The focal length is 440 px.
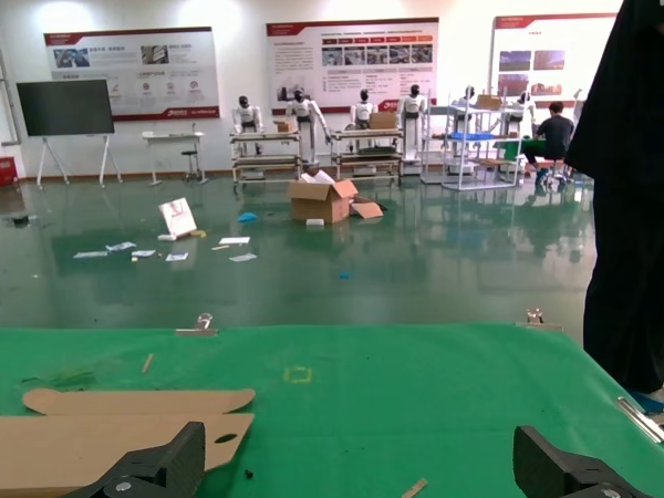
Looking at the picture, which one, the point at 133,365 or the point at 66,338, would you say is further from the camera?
the point at 66,338

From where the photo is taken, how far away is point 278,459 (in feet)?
1.545

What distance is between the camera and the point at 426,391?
0.581m

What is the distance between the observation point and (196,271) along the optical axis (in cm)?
317.9

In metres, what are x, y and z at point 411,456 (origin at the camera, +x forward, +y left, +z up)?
(0.470, -0.086, -0.227)

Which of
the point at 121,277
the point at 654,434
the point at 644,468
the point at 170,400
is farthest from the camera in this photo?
the point at 121,277

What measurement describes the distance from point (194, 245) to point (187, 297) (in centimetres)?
112.0

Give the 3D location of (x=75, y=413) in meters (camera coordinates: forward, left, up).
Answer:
(0.552, 0.329, -0.211)

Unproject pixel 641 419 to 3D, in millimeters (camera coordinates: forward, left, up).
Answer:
(508, -368, -203)

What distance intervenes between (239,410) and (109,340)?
1.092ft

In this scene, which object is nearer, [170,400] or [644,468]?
[644,468]

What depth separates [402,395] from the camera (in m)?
0.574

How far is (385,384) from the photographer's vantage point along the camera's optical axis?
0.600 m

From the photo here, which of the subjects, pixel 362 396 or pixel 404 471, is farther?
pixel 362 396

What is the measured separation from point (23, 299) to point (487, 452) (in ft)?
10.164

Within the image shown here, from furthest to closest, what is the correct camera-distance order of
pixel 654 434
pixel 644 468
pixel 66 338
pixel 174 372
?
pixel 66 338
pixel 174 372
pixel 654 434
pixel 644 468

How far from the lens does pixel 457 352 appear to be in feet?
2.202

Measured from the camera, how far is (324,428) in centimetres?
51.7

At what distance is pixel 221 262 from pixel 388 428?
9.831 ft

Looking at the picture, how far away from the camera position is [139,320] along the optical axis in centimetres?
244.7

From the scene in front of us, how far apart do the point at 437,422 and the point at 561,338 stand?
31.2 centimetres

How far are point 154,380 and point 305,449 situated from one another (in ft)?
0.883

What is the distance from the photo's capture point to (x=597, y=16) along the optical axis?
19.083 ft
